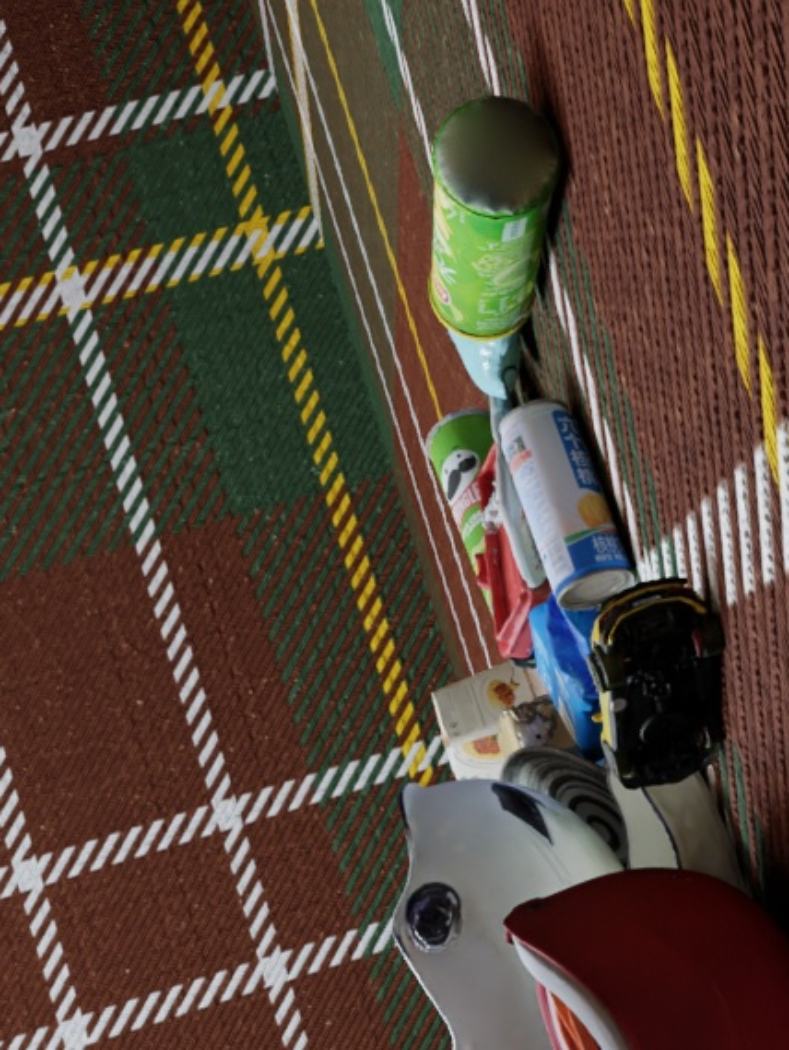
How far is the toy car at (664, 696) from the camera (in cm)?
93.7
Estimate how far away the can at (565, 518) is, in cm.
110.8
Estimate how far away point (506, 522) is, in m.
1.25
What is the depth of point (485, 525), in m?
1.39
